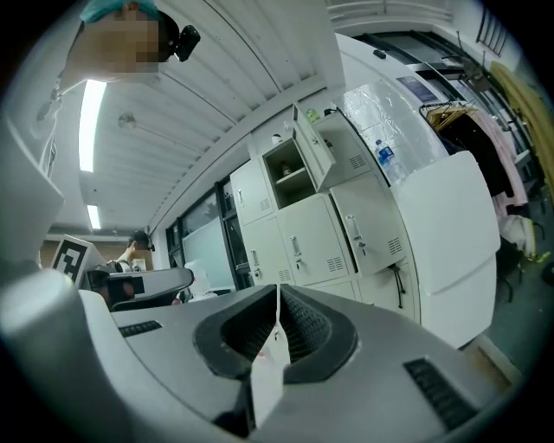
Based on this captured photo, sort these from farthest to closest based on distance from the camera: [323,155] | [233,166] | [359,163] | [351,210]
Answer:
[233,166], [359,163], [351,210], [323,155]

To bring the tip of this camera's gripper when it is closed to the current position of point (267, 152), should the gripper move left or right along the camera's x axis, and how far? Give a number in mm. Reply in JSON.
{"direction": "left", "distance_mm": 54}

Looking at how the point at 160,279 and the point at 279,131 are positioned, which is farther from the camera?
the point at 279,131

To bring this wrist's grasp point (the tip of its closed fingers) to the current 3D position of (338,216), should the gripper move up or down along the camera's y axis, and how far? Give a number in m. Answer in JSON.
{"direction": "up", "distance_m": 0.076}

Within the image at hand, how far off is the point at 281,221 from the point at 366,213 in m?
0.44

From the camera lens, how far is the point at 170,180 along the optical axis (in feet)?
6.62

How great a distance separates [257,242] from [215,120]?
1667mm

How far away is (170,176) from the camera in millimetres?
1923

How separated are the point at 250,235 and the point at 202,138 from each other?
168.9cm

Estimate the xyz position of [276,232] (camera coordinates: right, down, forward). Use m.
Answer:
(-0.001, 0.064, 0.761)

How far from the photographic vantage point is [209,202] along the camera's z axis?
232.2 centimetres

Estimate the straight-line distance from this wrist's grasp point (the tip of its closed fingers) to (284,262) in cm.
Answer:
64.3

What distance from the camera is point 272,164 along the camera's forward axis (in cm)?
95.8

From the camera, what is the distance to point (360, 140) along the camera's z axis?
1.845ft

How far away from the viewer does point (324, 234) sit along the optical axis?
63.2cm

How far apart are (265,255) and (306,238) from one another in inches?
11.08

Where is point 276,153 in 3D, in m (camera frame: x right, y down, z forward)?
(-0.001, -0.481, 0.866)

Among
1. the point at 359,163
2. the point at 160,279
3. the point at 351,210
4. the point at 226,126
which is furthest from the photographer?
the point at 226,126

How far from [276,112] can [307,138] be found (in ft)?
3.88

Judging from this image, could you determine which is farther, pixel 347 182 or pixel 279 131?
pixel 279 131

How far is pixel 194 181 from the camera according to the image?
6.678 feet

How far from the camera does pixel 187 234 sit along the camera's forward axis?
2.69 metres

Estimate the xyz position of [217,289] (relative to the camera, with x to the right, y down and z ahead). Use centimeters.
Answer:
(-102.0, 117.7, 200.3)

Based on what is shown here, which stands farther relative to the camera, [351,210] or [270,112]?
[270,112]

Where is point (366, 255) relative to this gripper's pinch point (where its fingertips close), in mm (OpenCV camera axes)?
(378, 89, 363)

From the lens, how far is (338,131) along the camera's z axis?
62.0 cm

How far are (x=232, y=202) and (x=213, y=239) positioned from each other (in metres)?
0.75
